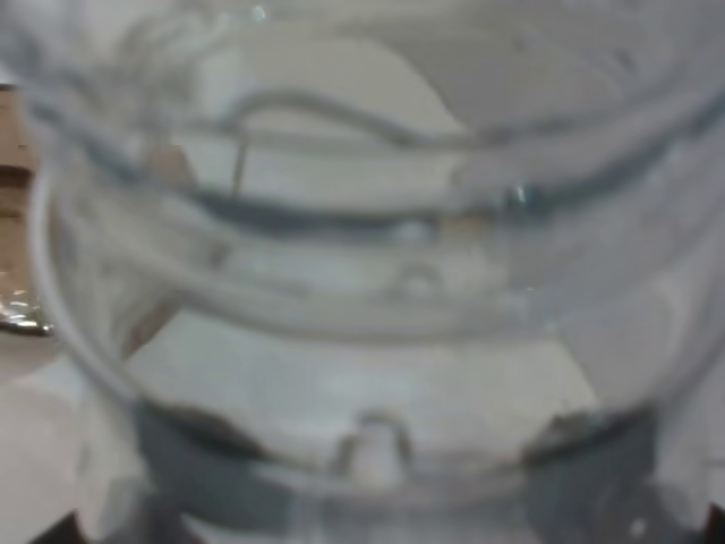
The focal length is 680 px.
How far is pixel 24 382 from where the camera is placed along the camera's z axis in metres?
0.259

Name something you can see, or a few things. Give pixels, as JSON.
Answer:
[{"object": "bottle", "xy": [363, 272]}]
